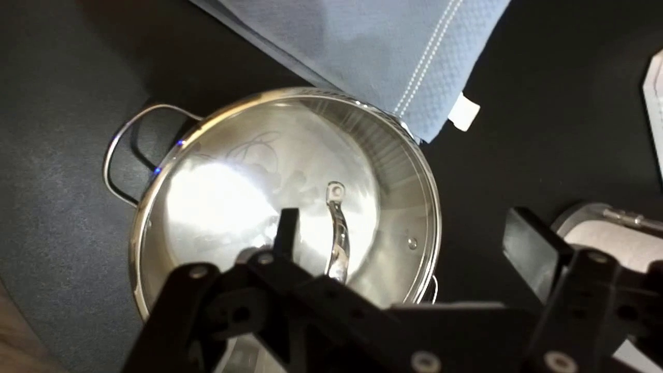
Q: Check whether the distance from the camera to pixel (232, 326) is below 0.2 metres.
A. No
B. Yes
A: B
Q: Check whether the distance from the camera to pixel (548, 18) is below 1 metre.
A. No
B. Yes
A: B
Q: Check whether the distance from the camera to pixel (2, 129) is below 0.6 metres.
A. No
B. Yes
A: B
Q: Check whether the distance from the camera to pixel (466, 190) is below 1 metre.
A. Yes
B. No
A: A
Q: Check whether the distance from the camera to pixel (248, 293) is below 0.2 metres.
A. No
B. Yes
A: B
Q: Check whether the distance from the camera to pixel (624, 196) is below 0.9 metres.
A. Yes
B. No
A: A
